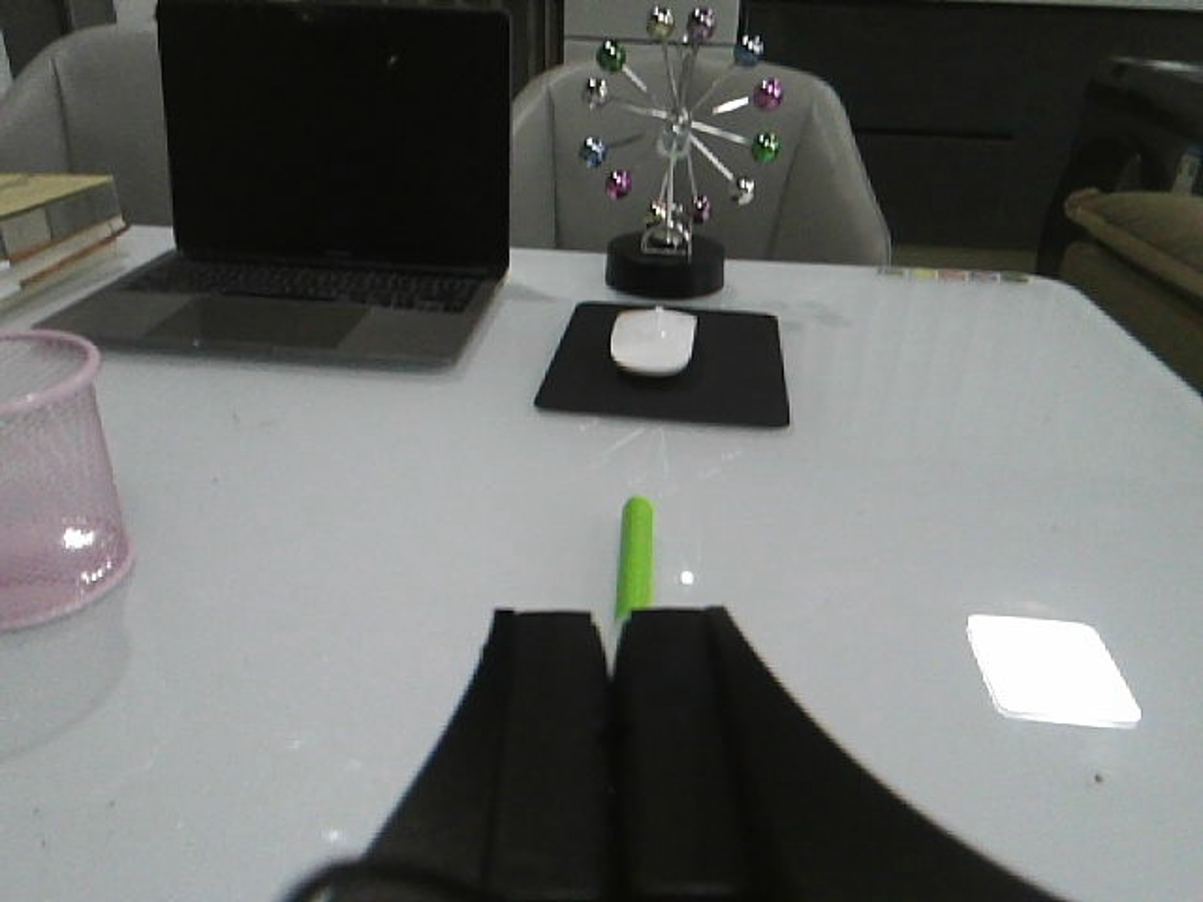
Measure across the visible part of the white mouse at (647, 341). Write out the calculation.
Actual size ≈ 5.6 cm
Edges: (611, 341), (692, 341)
Size in the image = 692 - 611 = 81 px
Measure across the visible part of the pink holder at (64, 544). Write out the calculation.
Actual size ≈ 12.5 cm
Edges: (65, 333), (65, 613)
Size in the image = 613 - 333 = 280 px
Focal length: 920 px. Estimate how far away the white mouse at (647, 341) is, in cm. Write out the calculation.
Depth = focal length * actual size / size in the image = 920 * 5.6 / 81 = 63.6 cm
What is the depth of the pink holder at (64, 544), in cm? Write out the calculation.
Depth = focal length * actual size / size in the image = 920 * 12.5 / 280 = 41.1 cm
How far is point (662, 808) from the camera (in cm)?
8.3
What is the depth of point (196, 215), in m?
0.826
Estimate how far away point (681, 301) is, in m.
0.789
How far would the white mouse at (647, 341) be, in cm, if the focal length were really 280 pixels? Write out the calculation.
Depth = focal length * actual size / size in the image = 280 * 5.6 / 81 = 19.4 cm
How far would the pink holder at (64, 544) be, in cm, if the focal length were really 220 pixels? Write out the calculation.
Depth = focal length * actual size / size in the image = 220 * 12.5 / 280 = 9.8 cm
